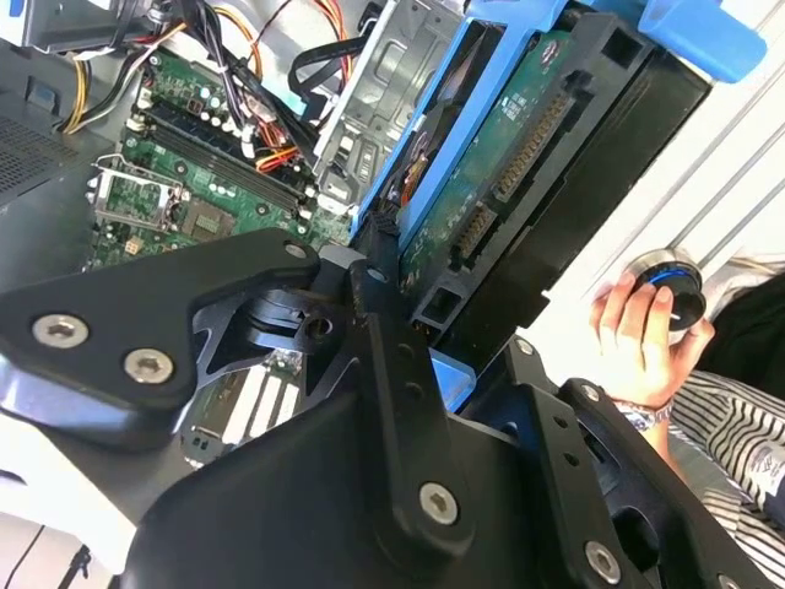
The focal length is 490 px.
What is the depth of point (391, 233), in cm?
15.2
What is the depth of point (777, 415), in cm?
68.1
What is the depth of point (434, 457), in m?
0.069
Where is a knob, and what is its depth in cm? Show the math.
Position in the image: (669, 269)
Edges: (646, 254), (700, 317)
Apparent size = sqrt((700 - 646)^2 + (317 - 254)^2) = 83 px
Real size: about 7.4 cm
Distance = focal length * real size / apparent size = 490 * 7.4 / 83 = 43.7 cm
